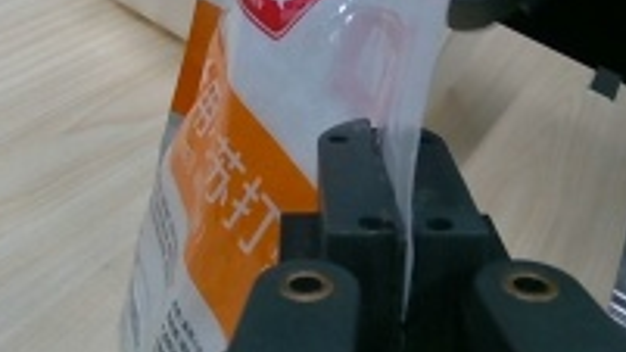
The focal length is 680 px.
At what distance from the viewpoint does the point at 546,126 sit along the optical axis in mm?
444

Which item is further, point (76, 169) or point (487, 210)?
point (487, 210)

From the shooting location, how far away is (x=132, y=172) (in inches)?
12.41

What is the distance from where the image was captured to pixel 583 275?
0.346m

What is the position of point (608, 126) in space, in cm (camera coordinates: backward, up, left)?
(-46.5, 3.5, -20.6)

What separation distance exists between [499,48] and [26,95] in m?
0.340

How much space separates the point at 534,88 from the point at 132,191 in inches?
11.92

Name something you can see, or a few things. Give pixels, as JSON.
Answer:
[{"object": "bag", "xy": [316, 23]}]

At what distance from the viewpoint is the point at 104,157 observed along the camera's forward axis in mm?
318

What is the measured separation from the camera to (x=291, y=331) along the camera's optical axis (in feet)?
0.211

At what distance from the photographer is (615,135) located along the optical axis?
45.8 centimetres

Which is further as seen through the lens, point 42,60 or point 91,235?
point 42,60

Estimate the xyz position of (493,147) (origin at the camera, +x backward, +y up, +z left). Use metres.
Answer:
(-0.409, 0.017, -0.110)

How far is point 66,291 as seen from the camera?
0.261m

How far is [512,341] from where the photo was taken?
6.3cm

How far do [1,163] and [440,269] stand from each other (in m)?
0.266

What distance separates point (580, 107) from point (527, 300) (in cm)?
44.4

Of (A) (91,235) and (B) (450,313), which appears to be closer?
(B) (450,313)
